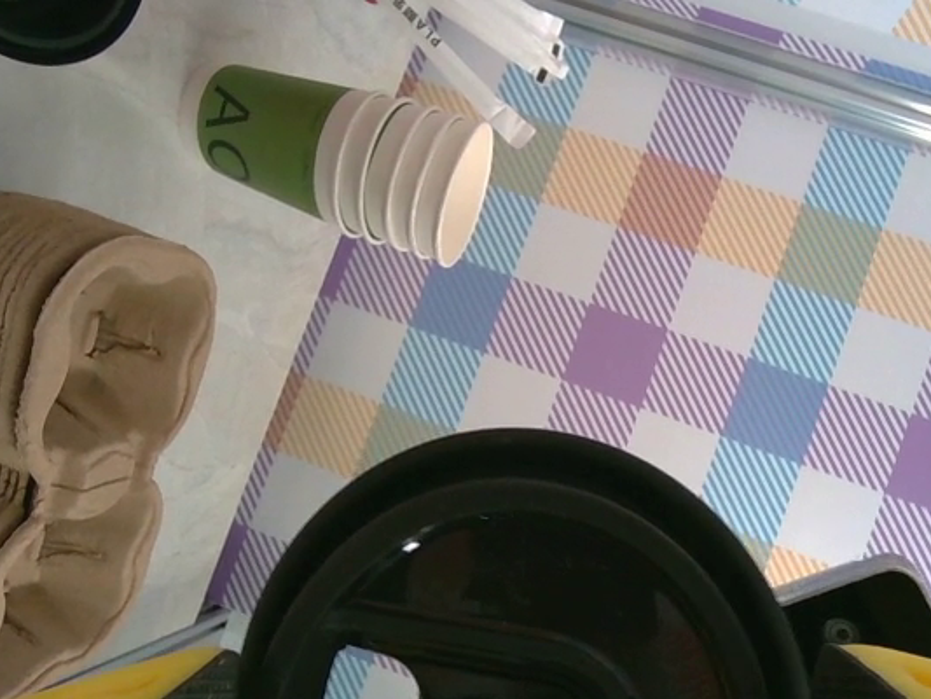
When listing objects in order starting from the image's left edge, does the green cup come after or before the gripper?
before
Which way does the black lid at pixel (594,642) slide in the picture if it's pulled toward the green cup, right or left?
left
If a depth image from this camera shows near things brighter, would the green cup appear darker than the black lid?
yes
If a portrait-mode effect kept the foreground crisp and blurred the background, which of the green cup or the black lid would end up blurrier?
the green cup
